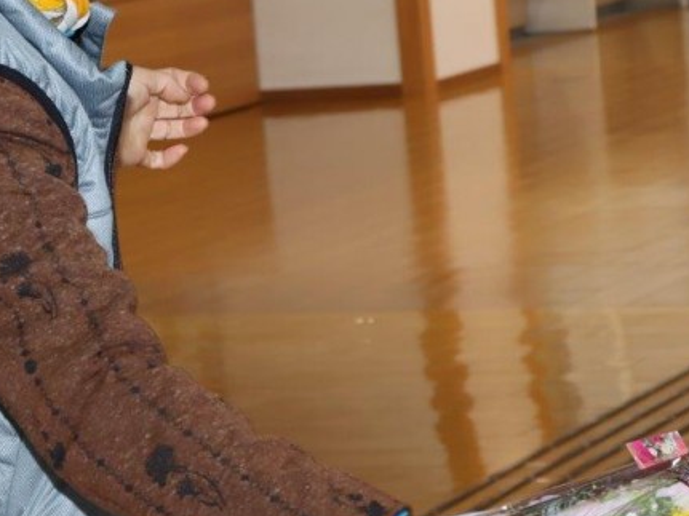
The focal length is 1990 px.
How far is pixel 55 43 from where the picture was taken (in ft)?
4.34

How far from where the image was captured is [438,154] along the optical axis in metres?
8.29

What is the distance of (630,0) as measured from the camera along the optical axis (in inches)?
575

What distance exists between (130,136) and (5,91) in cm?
62

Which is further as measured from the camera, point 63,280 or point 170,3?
point 170,3

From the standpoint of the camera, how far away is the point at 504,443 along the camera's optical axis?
167 inches

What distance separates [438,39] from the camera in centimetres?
1046

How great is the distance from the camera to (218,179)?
816 centimetres

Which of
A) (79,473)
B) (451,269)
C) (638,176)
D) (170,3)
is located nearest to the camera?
(79,473)

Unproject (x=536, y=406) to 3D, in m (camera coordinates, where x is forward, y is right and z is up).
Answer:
(4.50, 0.43, -0.33)

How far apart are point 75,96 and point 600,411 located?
10.6 ft

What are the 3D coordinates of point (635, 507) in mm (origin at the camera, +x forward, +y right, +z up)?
(1524, 221, -189)

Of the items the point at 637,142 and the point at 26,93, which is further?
the point at 637,142

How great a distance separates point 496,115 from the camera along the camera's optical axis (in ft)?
30.6

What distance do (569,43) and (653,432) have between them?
9.22 metres

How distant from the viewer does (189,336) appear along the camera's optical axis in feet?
17.9

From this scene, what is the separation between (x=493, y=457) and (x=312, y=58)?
6581 mm

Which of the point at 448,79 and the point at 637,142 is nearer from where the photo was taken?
the point at 637,142

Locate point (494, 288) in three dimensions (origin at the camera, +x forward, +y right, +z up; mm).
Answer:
(5697, 429, -86)

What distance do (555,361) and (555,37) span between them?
8261mm

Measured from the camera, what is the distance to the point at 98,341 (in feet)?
3.89

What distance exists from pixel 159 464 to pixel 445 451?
10.2ft

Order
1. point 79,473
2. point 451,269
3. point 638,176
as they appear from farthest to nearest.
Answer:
point 638,176, point 451,269, point 79,473
